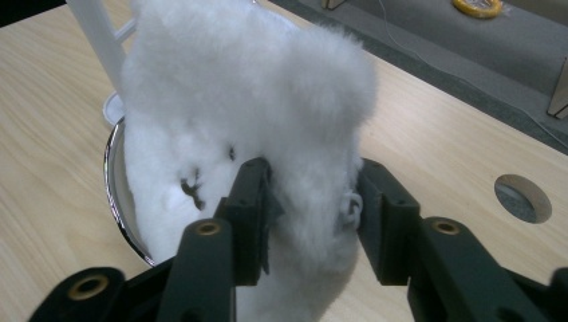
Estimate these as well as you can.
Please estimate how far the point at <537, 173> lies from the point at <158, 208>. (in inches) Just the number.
13.2
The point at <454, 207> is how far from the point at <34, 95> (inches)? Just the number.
16.1
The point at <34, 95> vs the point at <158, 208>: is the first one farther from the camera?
yes
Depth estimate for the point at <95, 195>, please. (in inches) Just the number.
9.2
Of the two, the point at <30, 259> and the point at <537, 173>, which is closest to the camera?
point at <30, 259>
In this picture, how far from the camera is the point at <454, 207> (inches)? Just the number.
9.8
